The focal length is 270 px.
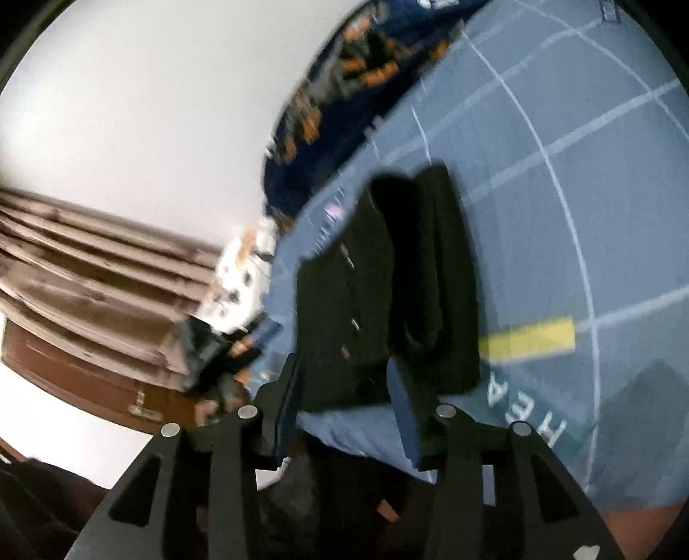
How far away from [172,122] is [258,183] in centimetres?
37.8

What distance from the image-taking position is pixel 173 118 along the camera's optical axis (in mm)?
547

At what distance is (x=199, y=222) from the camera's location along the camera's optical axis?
40.97 inches

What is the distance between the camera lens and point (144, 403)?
3.063ft

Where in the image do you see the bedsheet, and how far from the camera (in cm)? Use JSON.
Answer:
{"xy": [559, 194], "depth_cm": 12.1}

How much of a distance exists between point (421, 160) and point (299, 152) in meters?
0.327

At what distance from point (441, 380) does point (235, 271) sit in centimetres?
87.0

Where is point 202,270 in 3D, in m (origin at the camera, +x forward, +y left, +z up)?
(1.149, 0.673, 0.109)

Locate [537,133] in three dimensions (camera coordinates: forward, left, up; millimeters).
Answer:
(137, -152, 124)

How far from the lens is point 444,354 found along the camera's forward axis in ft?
0.559

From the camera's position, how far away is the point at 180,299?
1069 mm

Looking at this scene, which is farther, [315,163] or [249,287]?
[249,287]

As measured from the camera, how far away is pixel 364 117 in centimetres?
38.7

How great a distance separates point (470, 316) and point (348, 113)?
40.2 centimetres

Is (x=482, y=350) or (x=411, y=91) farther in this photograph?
(x=411, y=91)

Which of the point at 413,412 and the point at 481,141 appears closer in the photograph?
the point at 413,412

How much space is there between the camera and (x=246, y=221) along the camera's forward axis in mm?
1021

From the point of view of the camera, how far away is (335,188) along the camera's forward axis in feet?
1.639
